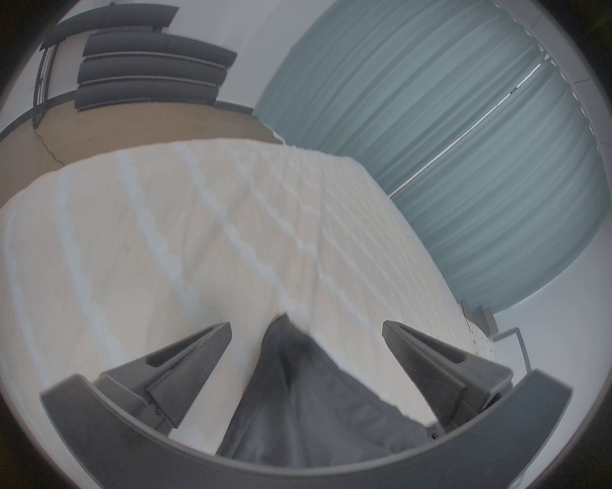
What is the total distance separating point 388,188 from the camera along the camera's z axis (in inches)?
48.34

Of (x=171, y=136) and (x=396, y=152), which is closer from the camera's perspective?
(x=171, y=136)

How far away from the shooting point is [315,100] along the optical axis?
3.973 ft

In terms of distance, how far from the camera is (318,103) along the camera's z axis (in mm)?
1217

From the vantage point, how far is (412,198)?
1.156 metres

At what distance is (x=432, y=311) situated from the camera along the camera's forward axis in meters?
0.451

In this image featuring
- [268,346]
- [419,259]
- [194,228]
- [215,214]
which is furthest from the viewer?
[419,259]

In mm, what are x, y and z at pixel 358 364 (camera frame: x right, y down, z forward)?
(65, 148, 173)

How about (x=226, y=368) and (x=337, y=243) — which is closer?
(x=226, y=368)

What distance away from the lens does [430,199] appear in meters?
1.088

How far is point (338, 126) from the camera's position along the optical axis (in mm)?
1238

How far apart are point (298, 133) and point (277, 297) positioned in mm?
1714

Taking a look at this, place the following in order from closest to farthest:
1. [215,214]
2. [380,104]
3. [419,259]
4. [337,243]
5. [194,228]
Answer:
[194,228], [215,214], [337,243], [419,259], [380,104]

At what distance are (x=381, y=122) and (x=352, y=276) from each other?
55.28 inches

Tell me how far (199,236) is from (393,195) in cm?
140.9

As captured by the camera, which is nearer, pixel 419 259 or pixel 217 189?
pixel 217 189

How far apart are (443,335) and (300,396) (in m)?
0.616

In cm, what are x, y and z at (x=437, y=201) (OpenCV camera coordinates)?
(103.0, -34.3, 106.4)

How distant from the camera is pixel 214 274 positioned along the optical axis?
0.450 ft

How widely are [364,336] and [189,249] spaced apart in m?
0.235

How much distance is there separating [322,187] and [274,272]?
267 mm

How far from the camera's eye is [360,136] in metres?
1.192

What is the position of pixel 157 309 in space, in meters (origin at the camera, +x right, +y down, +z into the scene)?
(-0.110, 0.048, 0.093)
